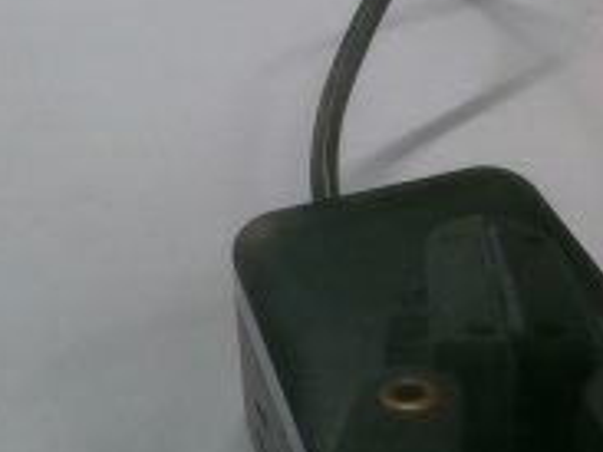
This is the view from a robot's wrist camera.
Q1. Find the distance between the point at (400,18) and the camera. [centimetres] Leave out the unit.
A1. 28.6

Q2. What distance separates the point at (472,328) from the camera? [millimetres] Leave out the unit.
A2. 80

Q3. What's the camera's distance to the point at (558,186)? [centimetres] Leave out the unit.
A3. 22.1

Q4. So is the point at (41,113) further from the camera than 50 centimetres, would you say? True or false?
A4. False

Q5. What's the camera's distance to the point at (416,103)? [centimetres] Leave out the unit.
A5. 24.9

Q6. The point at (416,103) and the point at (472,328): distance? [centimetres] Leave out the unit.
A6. 17.8

